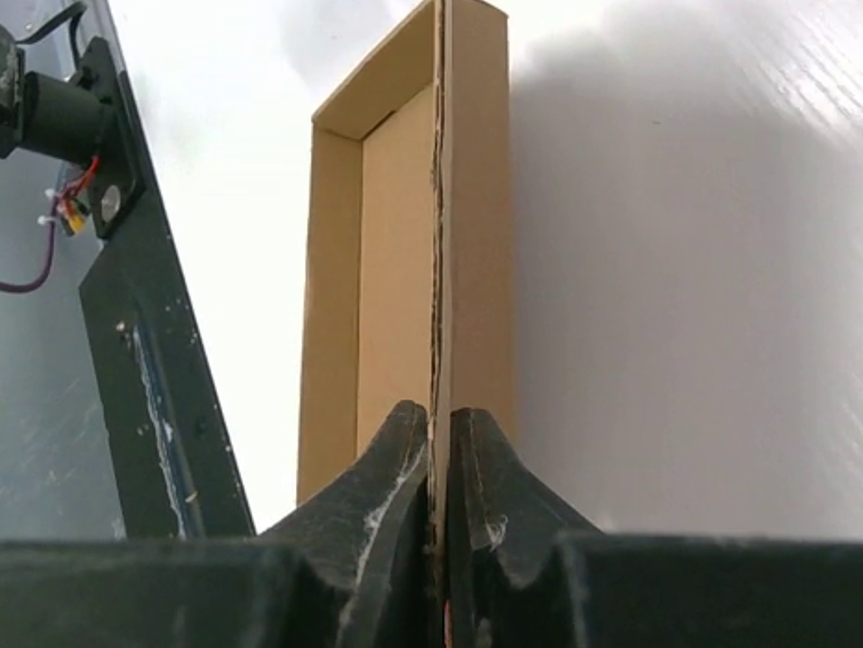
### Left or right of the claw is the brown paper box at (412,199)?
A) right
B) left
B

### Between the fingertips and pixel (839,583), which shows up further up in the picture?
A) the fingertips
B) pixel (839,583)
A

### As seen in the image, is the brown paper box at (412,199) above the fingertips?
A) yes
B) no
A

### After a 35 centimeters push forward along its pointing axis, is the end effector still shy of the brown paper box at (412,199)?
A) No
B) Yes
A

